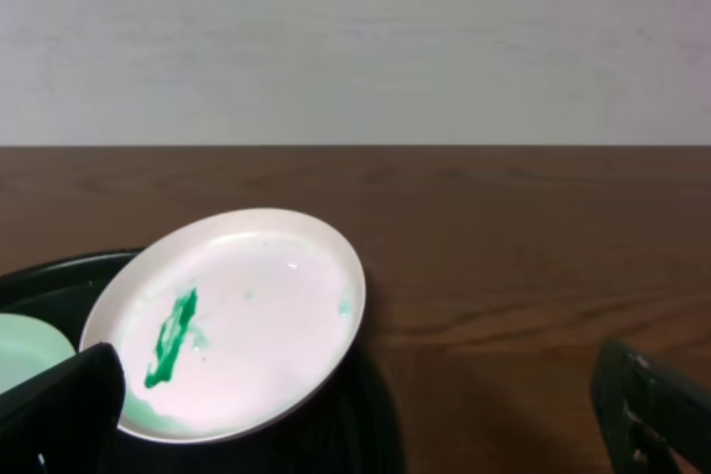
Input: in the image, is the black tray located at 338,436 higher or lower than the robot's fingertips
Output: The black tray located at 338,436 is lower in the image.
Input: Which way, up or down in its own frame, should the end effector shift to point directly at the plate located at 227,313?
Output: For pointing at the plate located at 227,313, the required vertical shift in the gripper frame is down.
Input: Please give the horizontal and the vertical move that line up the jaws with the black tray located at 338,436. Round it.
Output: Move 1 cm to the left and 15 cm down to align with the black tray.
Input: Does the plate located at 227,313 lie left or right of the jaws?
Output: Easy: left.
